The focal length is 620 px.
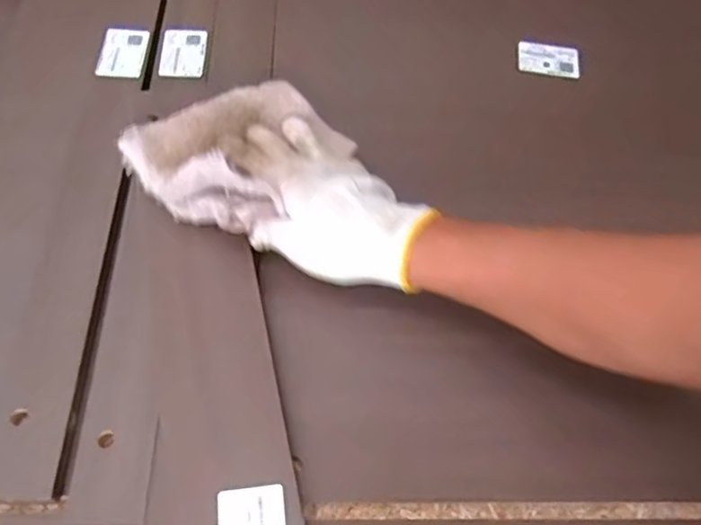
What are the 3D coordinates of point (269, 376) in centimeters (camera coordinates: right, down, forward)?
(-5.7, 7.9, 43.3)

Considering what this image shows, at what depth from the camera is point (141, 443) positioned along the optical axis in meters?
0.42

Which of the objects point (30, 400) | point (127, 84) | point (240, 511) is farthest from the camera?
point (127, 84)

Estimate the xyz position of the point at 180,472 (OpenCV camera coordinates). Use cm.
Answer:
(-11.2, 13.8, 40.8)

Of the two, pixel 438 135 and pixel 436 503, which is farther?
pixel 438 135

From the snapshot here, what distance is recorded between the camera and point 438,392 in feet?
1.48

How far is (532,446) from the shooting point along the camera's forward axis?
445 mm

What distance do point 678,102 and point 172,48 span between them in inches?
19.17

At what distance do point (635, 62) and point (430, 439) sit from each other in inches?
17.20

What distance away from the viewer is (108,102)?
54.2 cm

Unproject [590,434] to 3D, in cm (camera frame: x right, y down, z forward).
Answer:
(17.6, 12.6, 45.4)

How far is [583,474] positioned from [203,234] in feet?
1.07

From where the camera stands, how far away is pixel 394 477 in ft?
1.39

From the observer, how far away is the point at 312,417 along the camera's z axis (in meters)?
0.43

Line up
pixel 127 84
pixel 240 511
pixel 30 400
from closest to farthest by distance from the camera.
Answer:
pixel 240 511 → pixel 30 400 → pixel 127 84

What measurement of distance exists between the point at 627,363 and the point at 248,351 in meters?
0.25

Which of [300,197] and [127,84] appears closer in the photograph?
[300,197]

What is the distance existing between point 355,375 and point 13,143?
0.36 meters

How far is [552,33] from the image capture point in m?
0.61

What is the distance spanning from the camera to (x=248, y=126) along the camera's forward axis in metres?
0.51

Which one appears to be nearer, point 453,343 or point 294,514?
point 294,514

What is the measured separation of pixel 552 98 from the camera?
0.60 meters

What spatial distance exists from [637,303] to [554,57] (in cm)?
34.3
